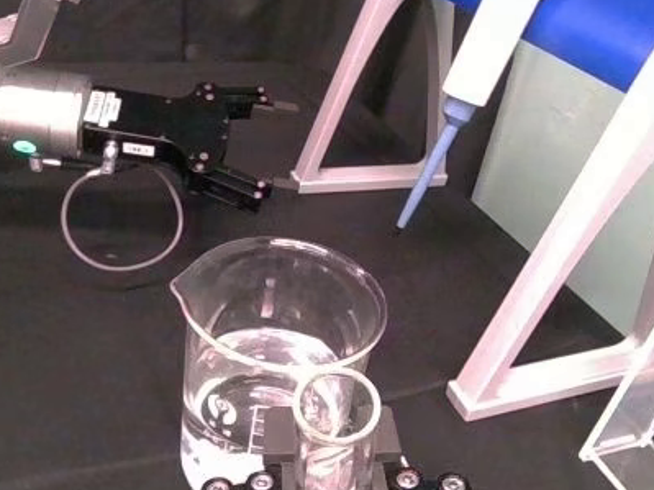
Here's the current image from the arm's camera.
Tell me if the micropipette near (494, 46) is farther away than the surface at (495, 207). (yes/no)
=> no
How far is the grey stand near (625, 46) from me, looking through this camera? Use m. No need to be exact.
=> 0.34
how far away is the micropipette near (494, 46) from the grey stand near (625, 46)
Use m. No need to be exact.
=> 0.08
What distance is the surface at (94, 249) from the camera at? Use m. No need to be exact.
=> 0.49
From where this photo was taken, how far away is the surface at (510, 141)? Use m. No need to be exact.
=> 0.99
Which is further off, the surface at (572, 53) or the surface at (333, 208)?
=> surface at (333, 208)
